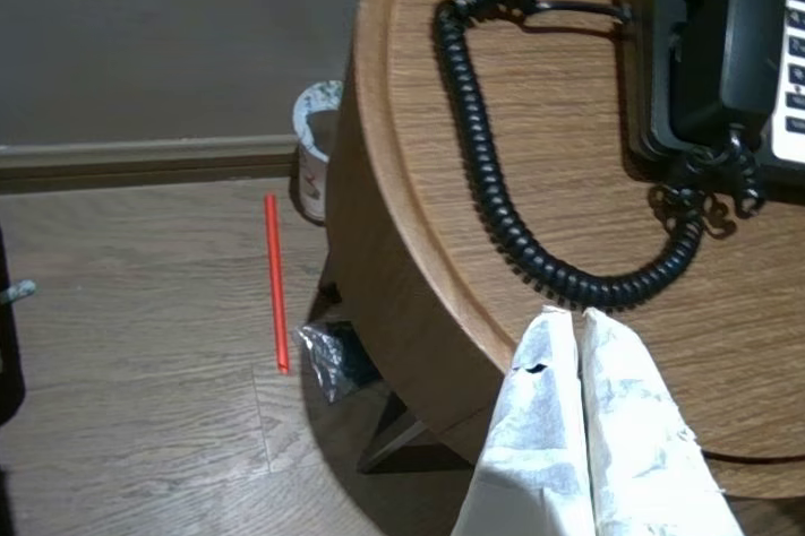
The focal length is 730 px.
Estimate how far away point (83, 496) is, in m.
0.786
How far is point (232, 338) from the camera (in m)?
0.877
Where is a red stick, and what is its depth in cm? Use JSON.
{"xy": [271, 204], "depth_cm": 93.1}
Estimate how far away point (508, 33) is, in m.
0.376
